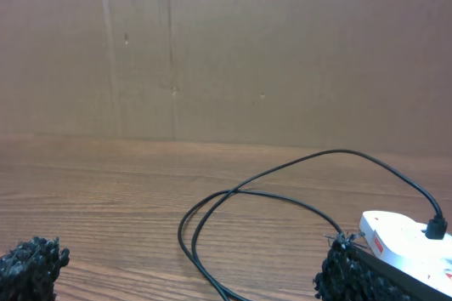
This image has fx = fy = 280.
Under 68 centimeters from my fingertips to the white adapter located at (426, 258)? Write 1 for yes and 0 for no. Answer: 1
